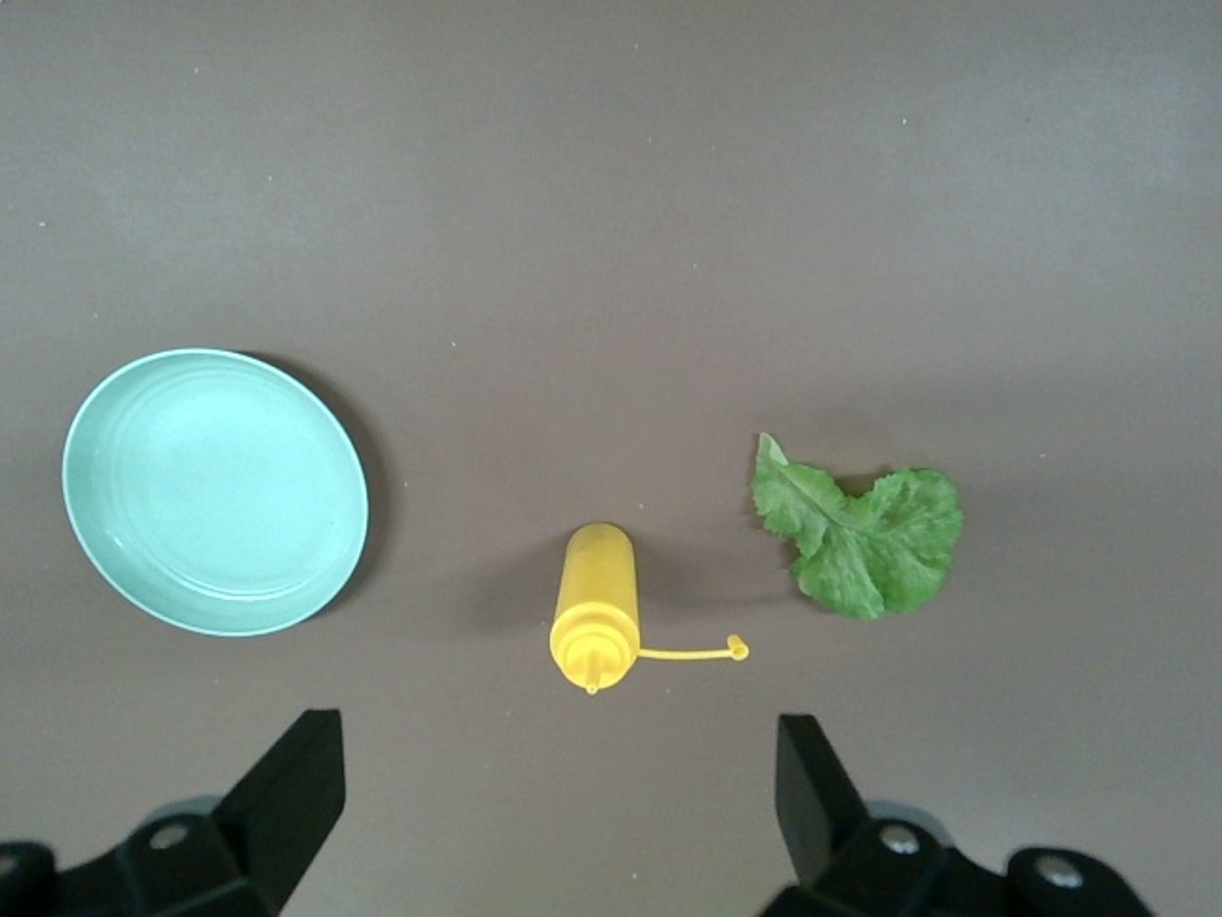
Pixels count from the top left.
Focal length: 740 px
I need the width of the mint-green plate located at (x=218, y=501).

About 19.7 centimetres.

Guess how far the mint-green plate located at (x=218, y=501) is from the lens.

About 50.4 centimetres.

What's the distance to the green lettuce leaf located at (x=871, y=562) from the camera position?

About 51.6 centimetres.

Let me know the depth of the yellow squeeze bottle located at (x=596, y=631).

About 37.9 centimetres.

